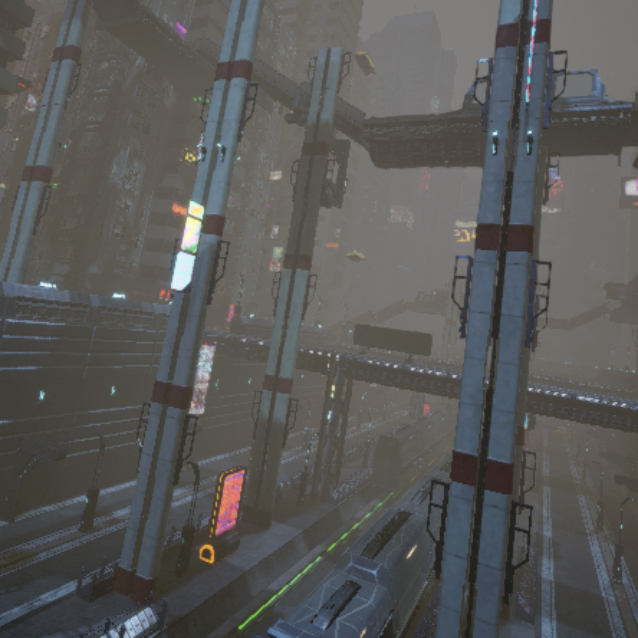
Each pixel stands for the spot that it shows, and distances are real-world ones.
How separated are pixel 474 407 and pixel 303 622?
33.4 ft

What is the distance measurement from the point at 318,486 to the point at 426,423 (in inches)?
837

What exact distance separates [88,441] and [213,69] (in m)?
36.8

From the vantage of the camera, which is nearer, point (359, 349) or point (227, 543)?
point (227, 543)

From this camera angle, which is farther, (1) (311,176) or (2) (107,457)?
(2) (107,457)

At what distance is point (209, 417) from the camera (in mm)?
46848

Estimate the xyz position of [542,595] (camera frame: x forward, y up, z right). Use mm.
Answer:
(29726, -16647, 13763)

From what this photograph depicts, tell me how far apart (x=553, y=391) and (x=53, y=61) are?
4254cm

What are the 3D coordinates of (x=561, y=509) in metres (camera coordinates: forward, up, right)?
(46.54, -18.34, 23.89)

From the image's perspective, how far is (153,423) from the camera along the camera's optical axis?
81.5 feet

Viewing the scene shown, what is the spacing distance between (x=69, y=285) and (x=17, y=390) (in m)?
17.6

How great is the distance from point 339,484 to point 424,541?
16.4 metres

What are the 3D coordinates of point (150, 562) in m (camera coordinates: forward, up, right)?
(24.11, -11.40, -7.97)

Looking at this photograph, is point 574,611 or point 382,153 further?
point 382,153

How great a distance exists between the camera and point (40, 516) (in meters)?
31.7

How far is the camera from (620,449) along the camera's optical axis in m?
62.2

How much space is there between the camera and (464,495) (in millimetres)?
17870

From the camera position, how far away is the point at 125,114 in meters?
46.4

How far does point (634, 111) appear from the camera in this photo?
2608cm

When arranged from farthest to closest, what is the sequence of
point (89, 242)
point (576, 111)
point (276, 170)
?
point (276, 170)
point (89, 242)
point (576, 111)

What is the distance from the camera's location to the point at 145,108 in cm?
4731

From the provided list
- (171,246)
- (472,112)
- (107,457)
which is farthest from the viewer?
(171,246)

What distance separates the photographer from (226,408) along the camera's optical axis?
4893cm
